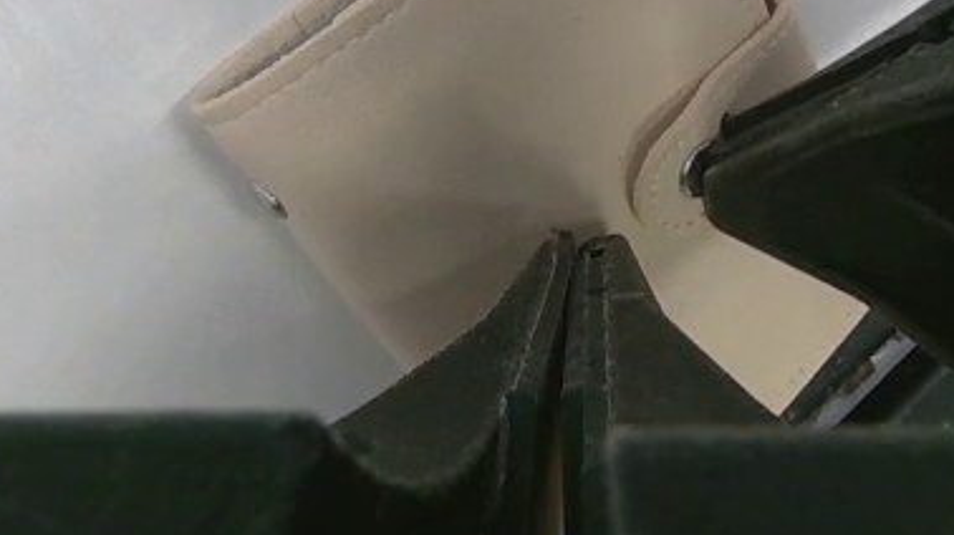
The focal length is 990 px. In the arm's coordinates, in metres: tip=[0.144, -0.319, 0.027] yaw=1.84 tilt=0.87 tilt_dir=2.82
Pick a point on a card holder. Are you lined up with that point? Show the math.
Card holder: at (513, 76)
Going straight down, the gripper lands at: (538, 235)
Gap right in the picture ~ -0.010 m
Gap up in the picture ~ 0.028 m
Picture right, in the arm's axes = (cos(yaw), sin(yaw)) = (cos(1.84), sin(1.84)) = (-0.266, 0.964)
Picture up, in the arm's axes = (-sin(yaw), cos(yaw)) = (-0.964, -0.266)
Move = gap right * picture right + gap up * picture up = -0.010 * (-0.266, 0.964) + 0.028 * (-0.964, -0.266) = (-0.024, -0.017) m
Goal = tip + move = (0.144, -0.319) + (-0.024, -0.017) = (0.120, -0.336) m
Distance to move = sqrt((-0.024)**2 + (-0.017)**2) = 0.029 m
Lined up (within 0.02 m)? 0.029 >= 0.02, so no
